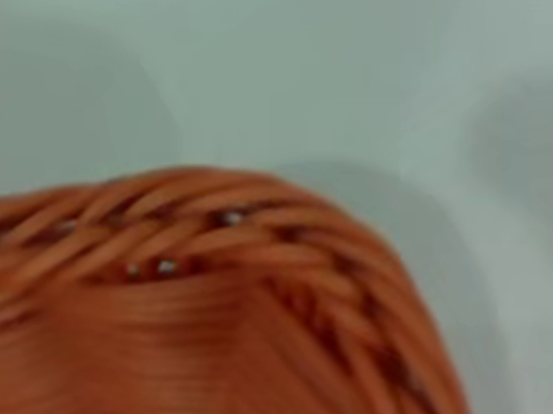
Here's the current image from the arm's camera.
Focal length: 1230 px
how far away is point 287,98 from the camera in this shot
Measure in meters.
about 0.327 meters
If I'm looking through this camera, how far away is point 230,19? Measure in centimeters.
about 33.1 centimeters
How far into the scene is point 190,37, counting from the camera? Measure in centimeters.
about 32.8 centimeters
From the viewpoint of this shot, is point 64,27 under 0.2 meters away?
no
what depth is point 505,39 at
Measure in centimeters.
about 33.9 centimeters
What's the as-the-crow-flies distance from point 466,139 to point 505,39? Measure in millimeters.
about 31 millimeters
